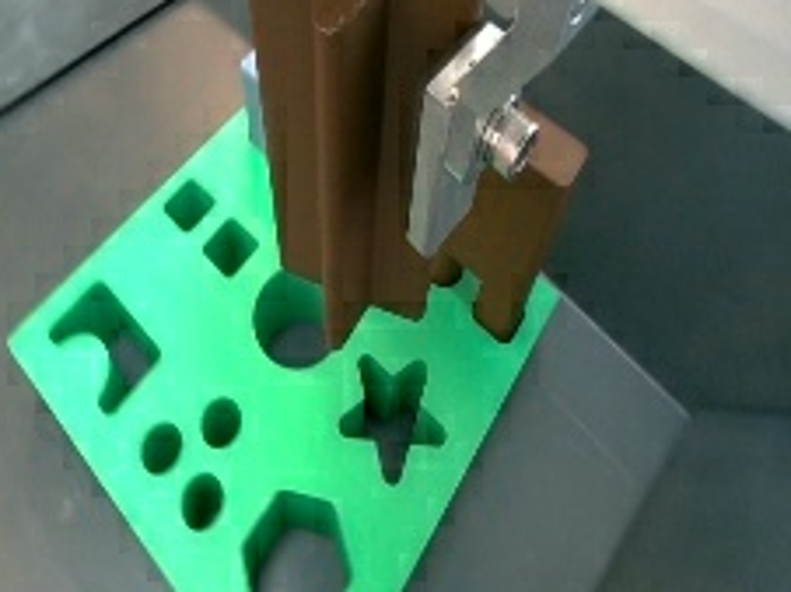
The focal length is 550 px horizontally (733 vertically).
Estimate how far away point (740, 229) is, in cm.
29.1
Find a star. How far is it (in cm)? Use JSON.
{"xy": [390, 415], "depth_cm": 33.4}
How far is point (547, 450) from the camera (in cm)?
33.6
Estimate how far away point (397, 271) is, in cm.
17.4
